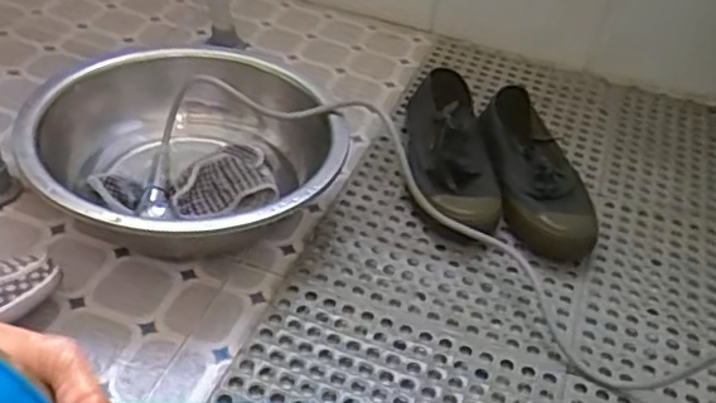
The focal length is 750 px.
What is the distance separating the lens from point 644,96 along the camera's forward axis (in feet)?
3.76

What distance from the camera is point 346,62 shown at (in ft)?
3.70

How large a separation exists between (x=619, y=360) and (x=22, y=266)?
1.831ft

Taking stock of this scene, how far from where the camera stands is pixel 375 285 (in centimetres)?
75.6

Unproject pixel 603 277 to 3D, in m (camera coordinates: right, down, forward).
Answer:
(0.265, 0.082, 0.806)

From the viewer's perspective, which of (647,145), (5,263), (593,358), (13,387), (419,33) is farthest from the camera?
(419,33)

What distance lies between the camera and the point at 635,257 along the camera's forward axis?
0.84 meters

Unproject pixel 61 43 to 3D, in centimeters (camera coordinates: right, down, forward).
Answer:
(-42.5, -22.6, 106.7)

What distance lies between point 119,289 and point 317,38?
0.59 metres

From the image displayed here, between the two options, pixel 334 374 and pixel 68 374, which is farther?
pixel 334 374

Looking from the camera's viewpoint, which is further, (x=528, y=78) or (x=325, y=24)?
(x=325, y=24)

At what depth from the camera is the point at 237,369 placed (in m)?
0.66

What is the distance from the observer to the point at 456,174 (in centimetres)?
85.5

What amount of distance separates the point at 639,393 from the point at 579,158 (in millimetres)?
375

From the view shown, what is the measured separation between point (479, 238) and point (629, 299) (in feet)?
0.55

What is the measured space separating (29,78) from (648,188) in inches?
32.42

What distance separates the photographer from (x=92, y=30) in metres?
1.10

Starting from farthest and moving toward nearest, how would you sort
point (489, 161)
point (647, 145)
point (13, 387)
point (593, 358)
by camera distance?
point (647, 145), point (489, 161), point (593, 358), point (13, 387)

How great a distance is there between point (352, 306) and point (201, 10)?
645 mm

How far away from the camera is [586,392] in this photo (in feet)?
2.24

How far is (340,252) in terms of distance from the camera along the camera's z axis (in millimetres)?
784

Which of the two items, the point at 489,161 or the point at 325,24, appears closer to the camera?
the point at 489,161

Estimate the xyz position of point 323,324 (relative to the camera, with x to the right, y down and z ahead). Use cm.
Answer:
(-3.3, 11.7, 71.0)
